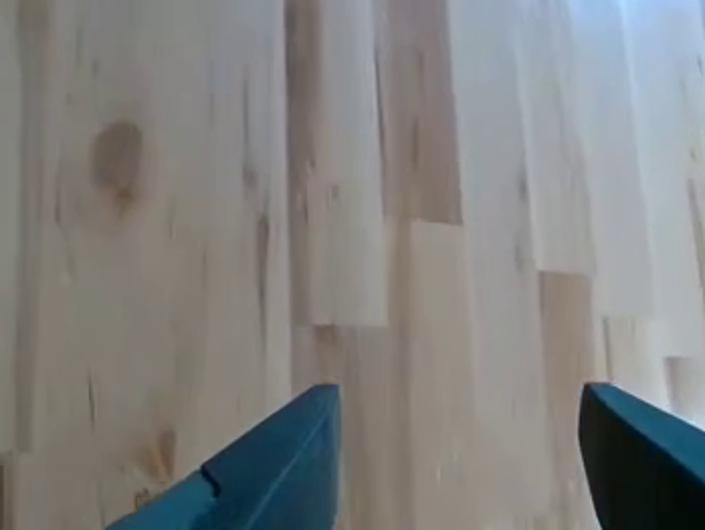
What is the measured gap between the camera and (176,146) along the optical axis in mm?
259

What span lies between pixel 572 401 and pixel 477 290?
0.256ft

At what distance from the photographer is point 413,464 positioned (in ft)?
0.895

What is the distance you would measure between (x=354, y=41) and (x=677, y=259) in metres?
0.232

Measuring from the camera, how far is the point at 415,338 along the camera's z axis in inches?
11.30

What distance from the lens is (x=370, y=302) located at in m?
0.281

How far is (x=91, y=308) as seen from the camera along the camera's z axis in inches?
9.13

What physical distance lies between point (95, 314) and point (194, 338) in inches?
1.36

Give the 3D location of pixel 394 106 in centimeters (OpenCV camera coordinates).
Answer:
(2.1, -7.4, 31.0)

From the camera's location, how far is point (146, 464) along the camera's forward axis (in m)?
0.228

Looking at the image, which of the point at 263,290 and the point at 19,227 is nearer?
the point at 19,227

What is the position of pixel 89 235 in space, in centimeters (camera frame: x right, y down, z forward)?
(-9.1, -1.0, 23.7)

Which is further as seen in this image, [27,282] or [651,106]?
[651,106]

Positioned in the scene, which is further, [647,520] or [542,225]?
[542,225]

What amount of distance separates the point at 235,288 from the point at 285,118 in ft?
0.254

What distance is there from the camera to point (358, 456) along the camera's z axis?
262 mm

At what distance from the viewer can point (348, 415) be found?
0.265 meters

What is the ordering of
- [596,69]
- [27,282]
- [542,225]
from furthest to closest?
[596,69] > [542,225] > [27,282]

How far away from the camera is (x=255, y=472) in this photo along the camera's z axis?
0.073 m

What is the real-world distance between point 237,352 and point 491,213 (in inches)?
5.76

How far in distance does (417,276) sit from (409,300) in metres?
0.012

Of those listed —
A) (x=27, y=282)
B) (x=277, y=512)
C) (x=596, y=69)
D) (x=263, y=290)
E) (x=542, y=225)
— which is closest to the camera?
(x=277, y=512)

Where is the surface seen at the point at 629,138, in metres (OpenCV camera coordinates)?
(0.167, -0.076, 0.384)
